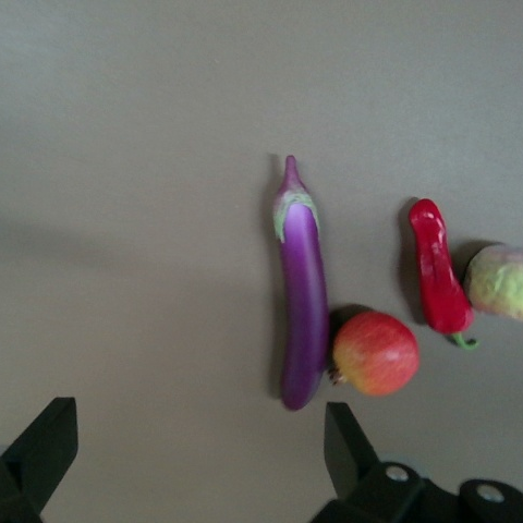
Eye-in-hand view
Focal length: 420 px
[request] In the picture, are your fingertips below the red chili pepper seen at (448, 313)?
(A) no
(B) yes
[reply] (B) yes
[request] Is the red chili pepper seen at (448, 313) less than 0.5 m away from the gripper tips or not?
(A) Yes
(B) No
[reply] (A) Yes
